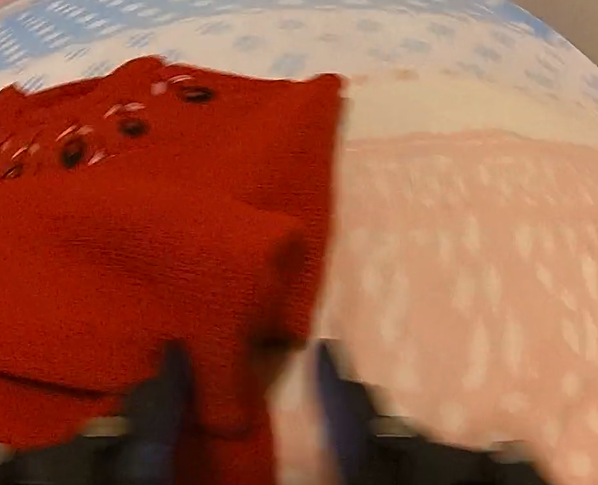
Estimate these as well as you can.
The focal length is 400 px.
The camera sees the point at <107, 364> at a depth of 120 millimetres.
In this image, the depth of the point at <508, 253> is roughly 164 millimetres.
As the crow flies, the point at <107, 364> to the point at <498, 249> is 165 millimetres.
